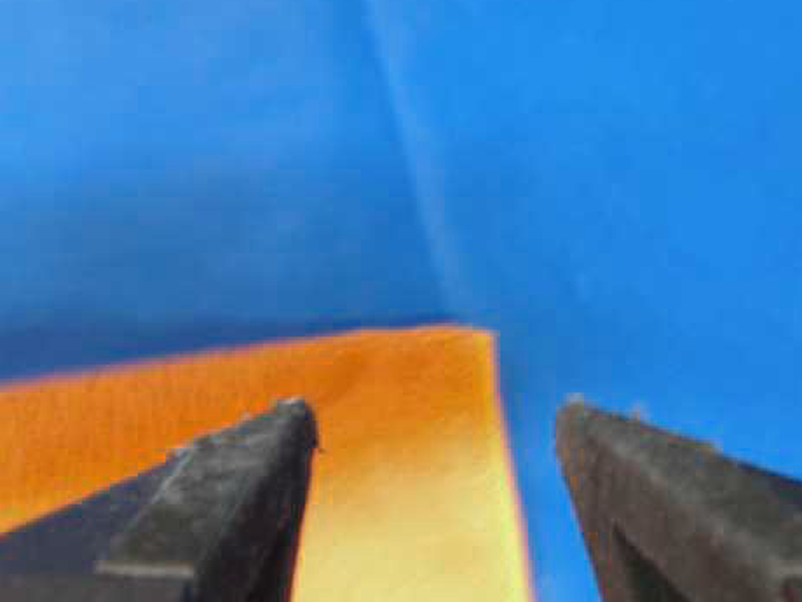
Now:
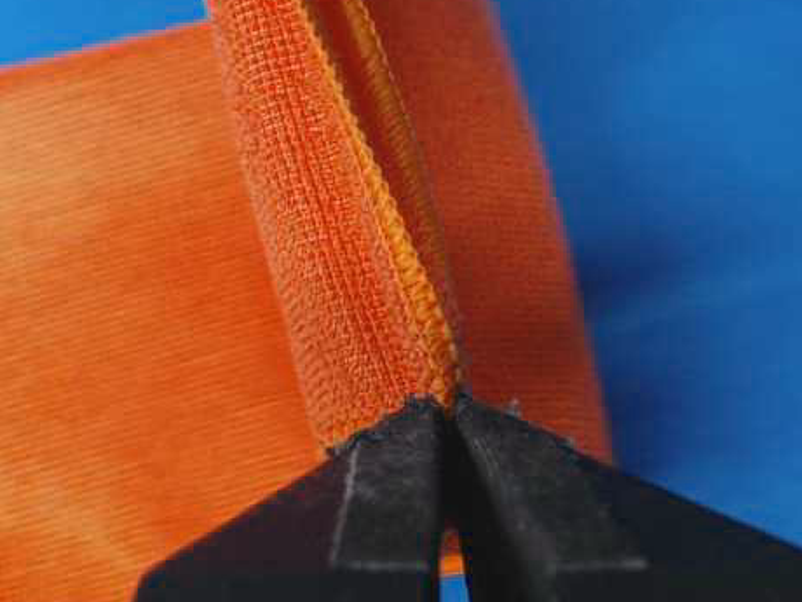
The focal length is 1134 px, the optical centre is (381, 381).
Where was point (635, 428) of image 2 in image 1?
out of view
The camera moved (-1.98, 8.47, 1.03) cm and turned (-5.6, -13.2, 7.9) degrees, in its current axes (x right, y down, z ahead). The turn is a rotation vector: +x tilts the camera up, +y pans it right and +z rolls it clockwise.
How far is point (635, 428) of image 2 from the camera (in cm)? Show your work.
Same point in image 1: out of view, so can't triangulate
Depth: about 25.6 cm
